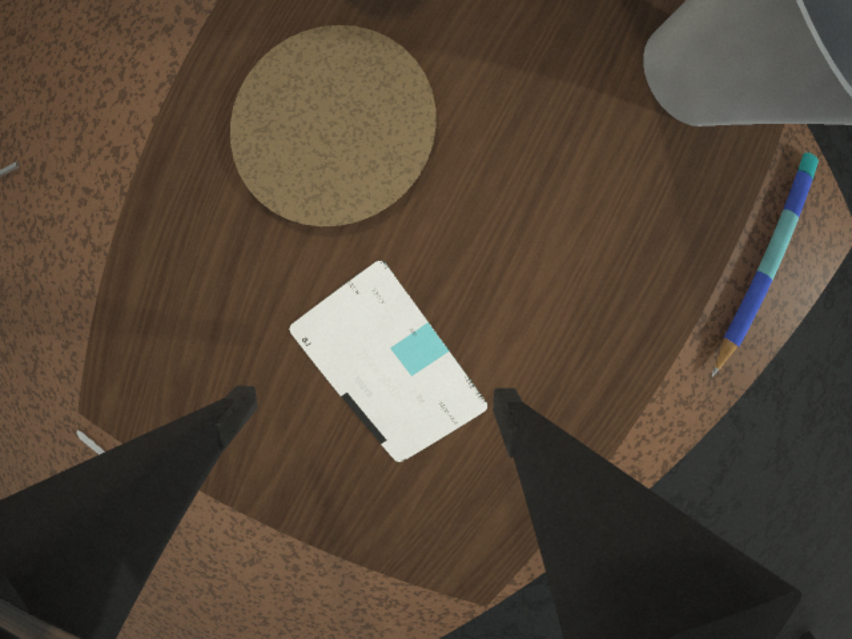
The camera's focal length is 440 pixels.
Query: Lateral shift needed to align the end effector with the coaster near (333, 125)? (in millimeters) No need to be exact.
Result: 19 mm left
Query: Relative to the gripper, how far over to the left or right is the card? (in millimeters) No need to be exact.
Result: 2 mm right
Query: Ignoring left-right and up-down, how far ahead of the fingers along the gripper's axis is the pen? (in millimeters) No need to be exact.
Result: 41 mm
